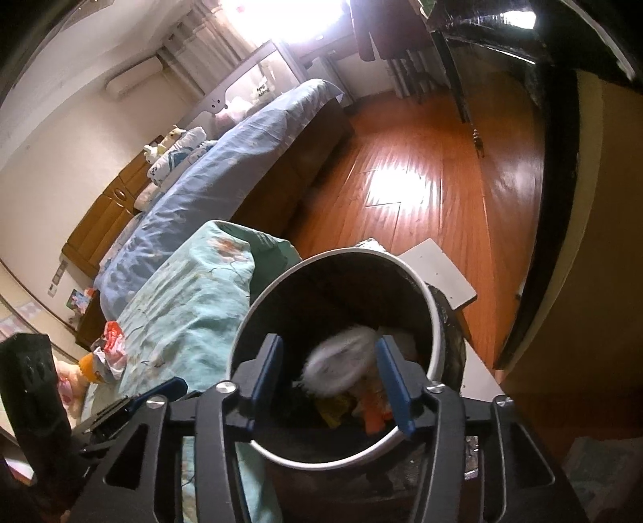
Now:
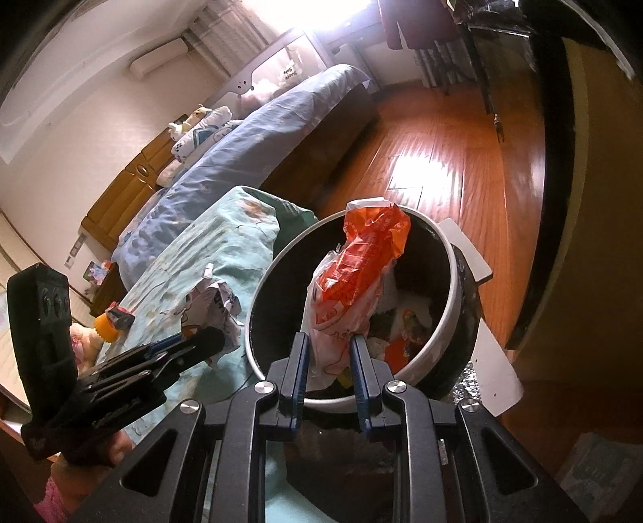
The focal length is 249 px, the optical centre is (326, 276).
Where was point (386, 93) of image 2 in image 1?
[359, 105]
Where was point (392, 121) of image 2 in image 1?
[366, 134]
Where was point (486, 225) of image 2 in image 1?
[467, 238]
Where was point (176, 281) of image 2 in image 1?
[154, 327]
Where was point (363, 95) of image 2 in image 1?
[336, 109]
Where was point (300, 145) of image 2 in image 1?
[274, 167]
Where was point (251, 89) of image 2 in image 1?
[225, 107]
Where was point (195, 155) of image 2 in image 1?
[170, 179]
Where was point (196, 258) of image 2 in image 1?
[171, 305]
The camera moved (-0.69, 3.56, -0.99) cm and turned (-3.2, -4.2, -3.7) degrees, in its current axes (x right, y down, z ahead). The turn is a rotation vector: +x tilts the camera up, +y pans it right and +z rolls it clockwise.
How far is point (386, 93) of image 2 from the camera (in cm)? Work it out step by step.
Same point in image 1: (359, 105)
Lens distortion: too large to triangulate
Depth by eye ~ 192.7 cm
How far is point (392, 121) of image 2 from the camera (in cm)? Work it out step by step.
Same point in image 1: (366, 134)
Lens distortion: too large to triangulate
Depth by eye ~ 144.1 cm
